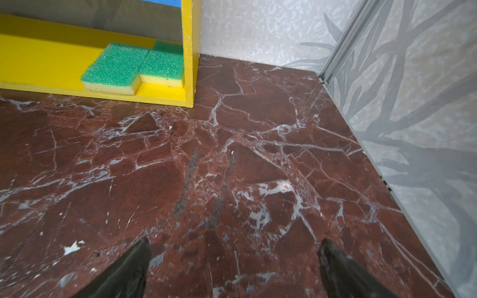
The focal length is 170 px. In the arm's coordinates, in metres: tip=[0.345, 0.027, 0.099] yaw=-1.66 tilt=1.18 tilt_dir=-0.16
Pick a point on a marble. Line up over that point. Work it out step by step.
Marble: at (246, 176)
Where the gripper would land: (217, 271)
Gap right in the picture ≈ 0.033 m
Gap up in the picture ≈ 0.104 m
Picture right, in the arm's axes = (cos(yaw), sin(yaw)) = (cos(-1.66), sin(-1.66)) = (-0.089, -0.996)
Picture up, in the arm's axes = (-sin(yaw), cos(yaw)) = (0.996, -0.089)
Move = gap right · picture right + gap up · picture up = 0.033 · (-0.089, -0.996) + 0.104 · (0.996, -0.089) = (0.101, -0.042) m
New position = tip + move = (0.345, 0.027) + (0.101, -0.042) = (0.446, -0.015) m
Distance to move = √(0.101² + (-0.042)²) = 0.109 m
Already lined up (within 0.02 m)? 0.109 ≥ 0.02, so no
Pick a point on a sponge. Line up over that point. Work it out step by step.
Sponge: at (111, 76)
Where the gripper would land: (217, 271)
Gap right in the picture ≈ -0.184 m
Gap up in the picture ≈ 0.224 m
Picture right, in the arm's axes = (cos(yaw), sin(yaw)) = (cos(-1.66), sin(-1.66)) = (-0.089, -0.996)
Picture up, in the arm's axes = (-sin(yaw), cos(yaw)) = (0.996, -0.089)
Move = gap right · picture right + gap up · picture up = -0.184 · (-0.089, -0.996) + 0.224 · (0.996, -0.089) = (0.239, 0.163) m
New position = tip + move = (0.345, 0.027) + (0.239, 0.163) = (0.584, 0.190) m
Distance to move = √(0.239² + 0.163²) = 0.289 m
Already lined up (within 0.02 m)? 0.289 ≥ 0.02, so no
